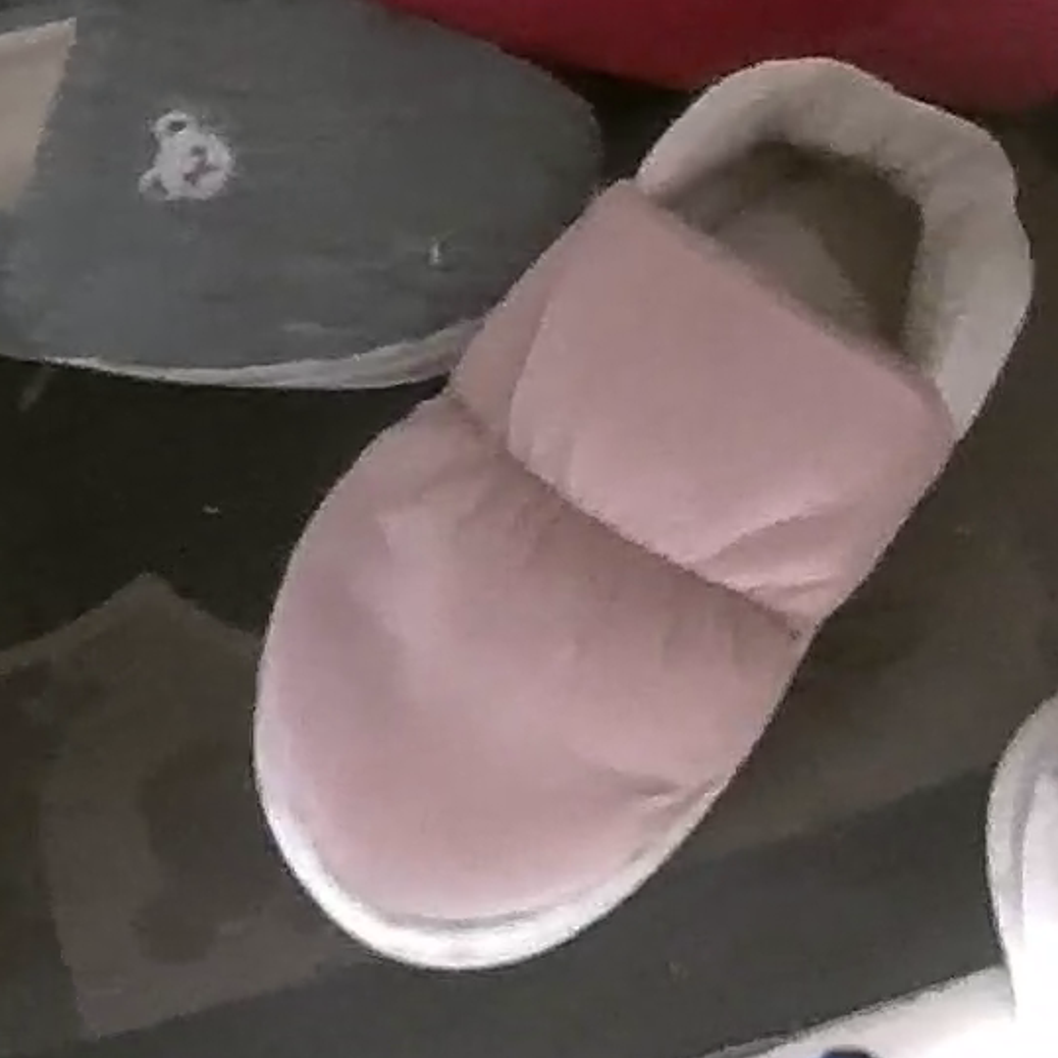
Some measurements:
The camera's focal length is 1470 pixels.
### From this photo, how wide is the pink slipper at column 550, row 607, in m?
0.098m

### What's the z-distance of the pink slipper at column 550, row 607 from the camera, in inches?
11.6in

